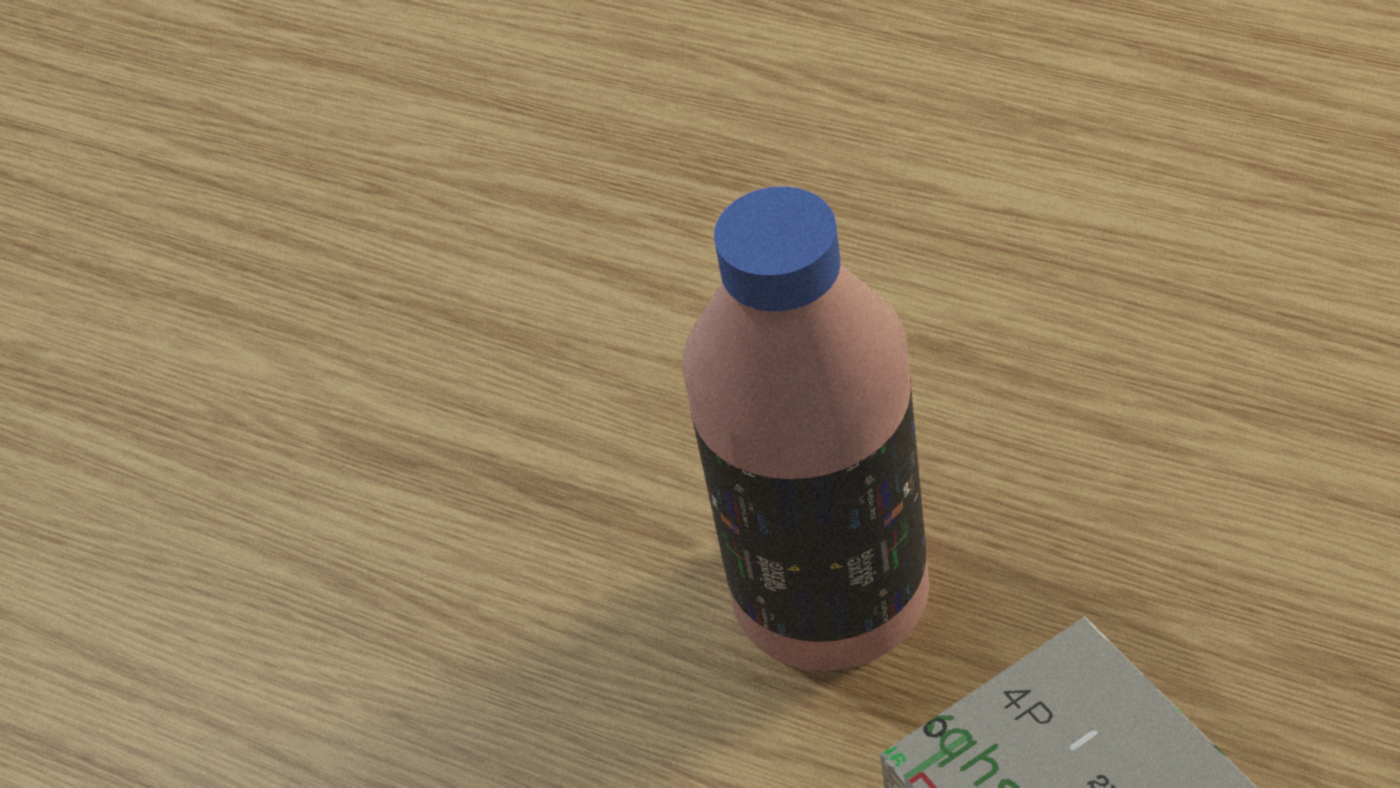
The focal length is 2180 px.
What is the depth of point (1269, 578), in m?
0.627
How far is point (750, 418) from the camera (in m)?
0.548
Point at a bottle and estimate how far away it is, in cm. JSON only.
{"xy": [807, 439], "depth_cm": 54.6}
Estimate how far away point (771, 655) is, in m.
0.631
